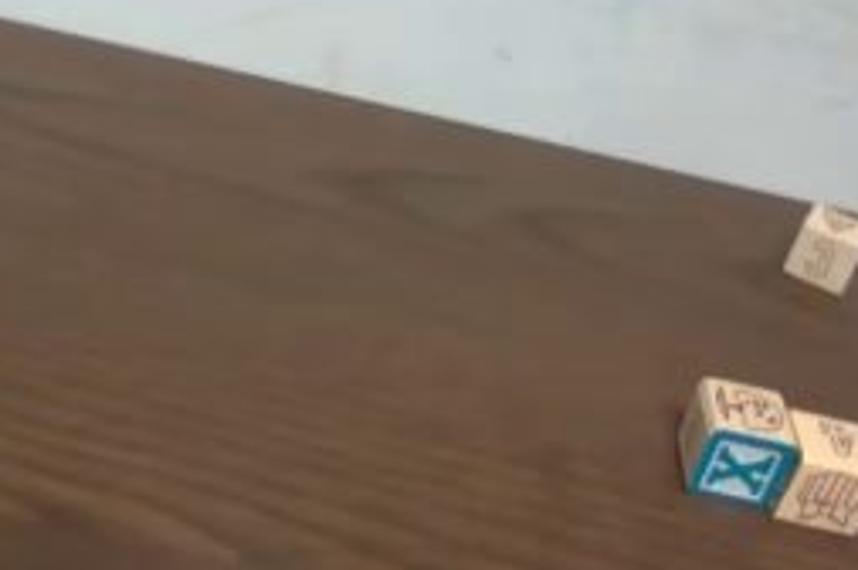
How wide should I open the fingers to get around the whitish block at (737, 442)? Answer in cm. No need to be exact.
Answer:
That'd be about 4 cm.
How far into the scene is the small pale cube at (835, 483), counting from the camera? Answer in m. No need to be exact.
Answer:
About 0.37 m from the camera.
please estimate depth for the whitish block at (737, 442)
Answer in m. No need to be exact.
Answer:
About 0.37 m from the camera.
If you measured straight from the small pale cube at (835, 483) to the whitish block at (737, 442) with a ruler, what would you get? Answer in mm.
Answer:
That's roughly 36 mm.
